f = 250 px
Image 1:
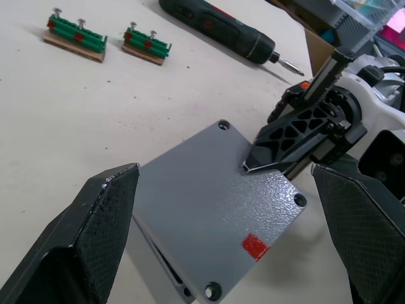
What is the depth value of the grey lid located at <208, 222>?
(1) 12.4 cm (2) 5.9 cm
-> (1) 12.4 cm
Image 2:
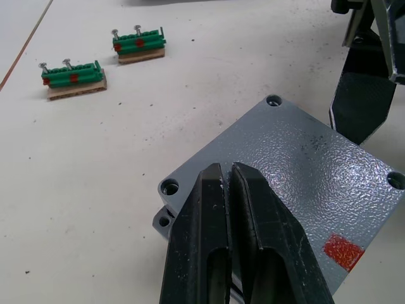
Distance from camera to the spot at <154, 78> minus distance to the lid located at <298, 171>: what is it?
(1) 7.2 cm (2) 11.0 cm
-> (2) 11.0 cm
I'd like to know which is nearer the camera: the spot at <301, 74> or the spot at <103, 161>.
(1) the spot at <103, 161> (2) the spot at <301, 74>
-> (1) the spot at <103, 161>
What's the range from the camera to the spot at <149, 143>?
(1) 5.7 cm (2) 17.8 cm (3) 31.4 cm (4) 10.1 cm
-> (2) 17.8 cm
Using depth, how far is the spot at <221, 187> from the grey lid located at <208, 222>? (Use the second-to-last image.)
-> 2.0 cm
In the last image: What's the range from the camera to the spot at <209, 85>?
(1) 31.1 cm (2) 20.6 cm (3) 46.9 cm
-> (2) 20.6 cm
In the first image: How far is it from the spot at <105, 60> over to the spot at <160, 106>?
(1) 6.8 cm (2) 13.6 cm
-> (1) 6.8 cm
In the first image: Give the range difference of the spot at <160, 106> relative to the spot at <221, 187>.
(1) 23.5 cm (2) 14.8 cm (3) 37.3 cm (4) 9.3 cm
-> (4) 9.3 cm
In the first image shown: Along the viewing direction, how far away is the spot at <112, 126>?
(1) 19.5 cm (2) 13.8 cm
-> (1) 19.5 cm
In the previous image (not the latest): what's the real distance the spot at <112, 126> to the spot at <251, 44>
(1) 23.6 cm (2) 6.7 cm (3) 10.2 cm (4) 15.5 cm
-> (1) 23.6 cm
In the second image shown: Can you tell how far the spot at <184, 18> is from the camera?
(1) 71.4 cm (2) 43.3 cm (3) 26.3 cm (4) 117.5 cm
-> (3) 26.3 cm
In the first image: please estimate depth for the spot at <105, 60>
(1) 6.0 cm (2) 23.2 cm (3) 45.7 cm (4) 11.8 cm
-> (2) 23.2 cm
